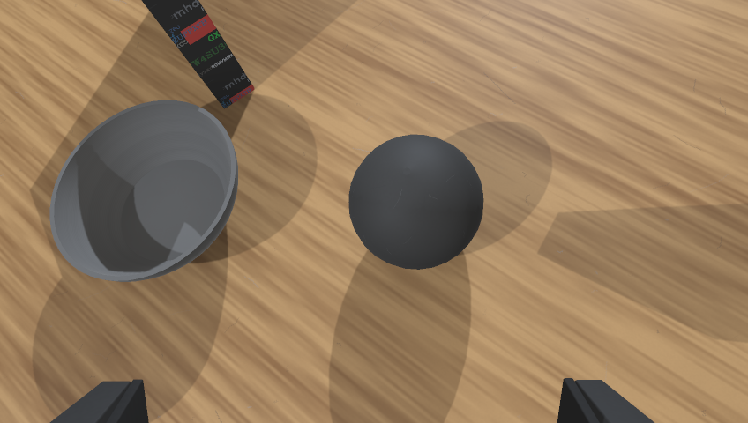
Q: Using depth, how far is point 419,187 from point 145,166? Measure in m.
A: 0.163 metres
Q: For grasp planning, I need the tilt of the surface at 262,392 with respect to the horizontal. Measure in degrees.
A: 0°
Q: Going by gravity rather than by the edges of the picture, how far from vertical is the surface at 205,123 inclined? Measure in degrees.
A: 21°
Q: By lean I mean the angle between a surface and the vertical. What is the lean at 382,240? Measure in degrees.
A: 28°
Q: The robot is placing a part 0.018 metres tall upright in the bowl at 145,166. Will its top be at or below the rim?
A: yes
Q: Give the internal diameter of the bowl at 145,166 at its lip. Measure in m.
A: 0.088 metres
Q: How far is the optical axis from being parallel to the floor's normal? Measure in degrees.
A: 26°
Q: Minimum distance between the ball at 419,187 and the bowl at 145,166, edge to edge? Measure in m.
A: 0.053 metres
